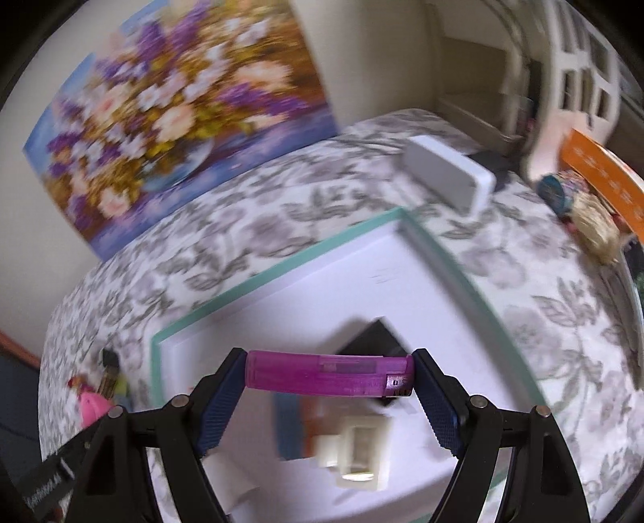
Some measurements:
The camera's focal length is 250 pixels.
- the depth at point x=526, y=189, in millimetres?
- 225 mm
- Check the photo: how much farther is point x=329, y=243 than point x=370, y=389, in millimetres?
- 122 mm
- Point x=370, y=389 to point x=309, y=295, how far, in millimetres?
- 135 mm
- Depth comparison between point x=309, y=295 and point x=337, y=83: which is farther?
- Point x=337, y=83
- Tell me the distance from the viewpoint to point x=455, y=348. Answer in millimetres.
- 167 mm
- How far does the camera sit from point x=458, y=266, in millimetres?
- 172 mm
